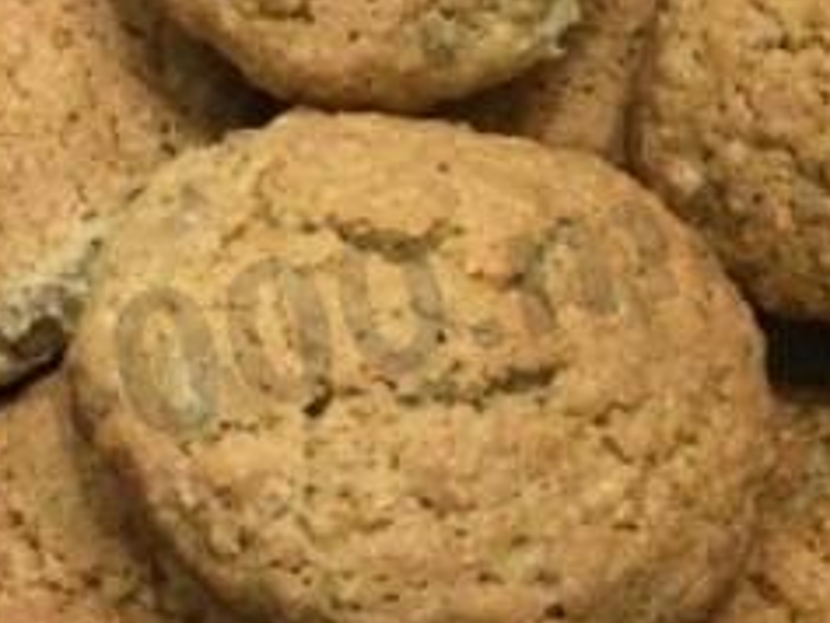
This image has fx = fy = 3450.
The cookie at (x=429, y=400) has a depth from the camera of 39.3 cm.
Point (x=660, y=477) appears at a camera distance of 39.8 cm.
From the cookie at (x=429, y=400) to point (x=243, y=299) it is 2.5 cm.
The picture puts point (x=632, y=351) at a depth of 40.1 cm.
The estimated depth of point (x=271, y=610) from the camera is 39.4 cm.
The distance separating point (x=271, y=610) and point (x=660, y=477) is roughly 4.7 cm.
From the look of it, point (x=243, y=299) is 39.7 cm from the camera.
